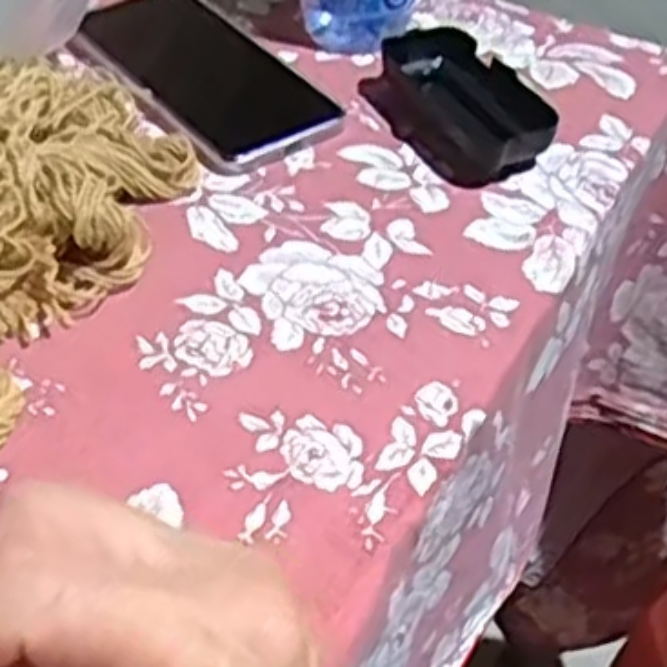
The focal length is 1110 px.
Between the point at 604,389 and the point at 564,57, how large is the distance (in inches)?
9.65

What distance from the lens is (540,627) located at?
41.43 inches

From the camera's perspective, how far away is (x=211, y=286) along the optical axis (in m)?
0.50

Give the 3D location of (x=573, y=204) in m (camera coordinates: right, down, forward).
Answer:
(0.119, -0.063, 0.550)

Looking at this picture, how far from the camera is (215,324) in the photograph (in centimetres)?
48.1

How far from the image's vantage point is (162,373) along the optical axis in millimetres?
460

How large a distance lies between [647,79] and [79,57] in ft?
1.06

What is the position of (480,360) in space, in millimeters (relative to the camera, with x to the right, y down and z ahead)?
(63, 12, 470)

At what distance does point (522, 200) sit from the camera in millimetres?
550

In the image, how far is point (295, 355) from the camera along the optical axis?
472 mm

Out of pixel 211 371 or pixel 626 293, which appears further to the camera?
pixel 626 293

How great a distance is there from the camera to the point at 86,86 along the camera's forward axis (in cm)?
56.6

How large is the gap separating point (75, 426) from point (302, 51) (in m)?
0.30

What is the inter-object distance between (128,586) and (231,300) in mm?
296

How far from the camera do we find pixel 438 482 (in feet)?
1.39

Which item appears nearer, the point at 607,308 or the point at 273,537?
the point at 273,537

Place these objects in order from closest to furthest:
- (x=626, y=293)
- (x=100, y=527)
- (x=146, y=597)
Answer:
(x=146, y=597), (x=100, y=527), (x=626, y=293)

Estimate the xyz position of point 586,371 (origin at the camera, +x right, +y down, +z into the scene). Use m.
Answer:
(0.178, 0.027, 0.775)

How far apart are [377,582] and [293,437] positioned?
2.93 inches

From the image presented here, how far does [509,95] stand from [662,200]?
16.4cm

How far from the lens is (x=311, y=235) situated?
1.737ft

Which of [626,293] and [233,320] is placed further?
[626,293]

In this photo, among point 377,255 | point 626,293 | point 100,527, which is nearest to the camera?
point 100,527
